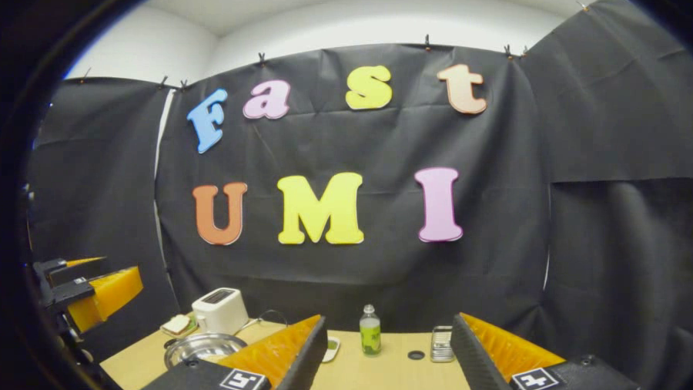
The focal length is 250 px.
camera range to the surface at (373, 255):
90.0 cm
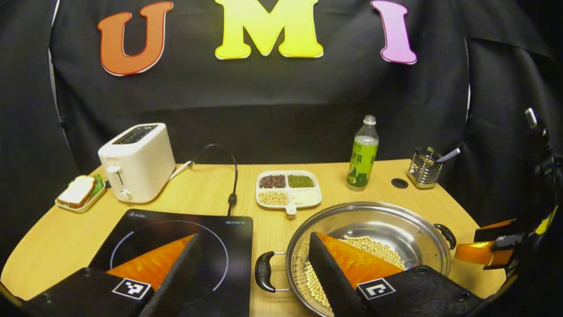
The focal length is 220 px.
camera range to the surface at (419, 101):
66.0 cm
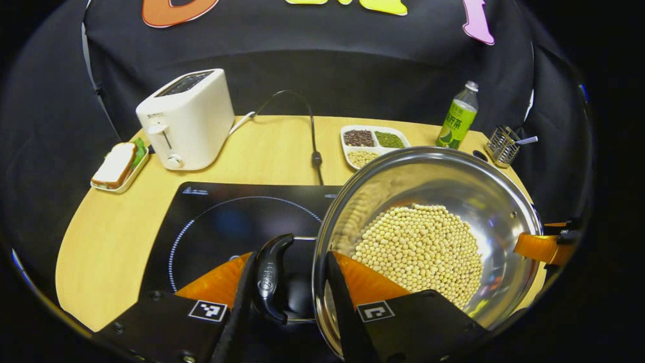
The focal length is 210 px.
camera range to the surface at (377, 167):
17.8 cm
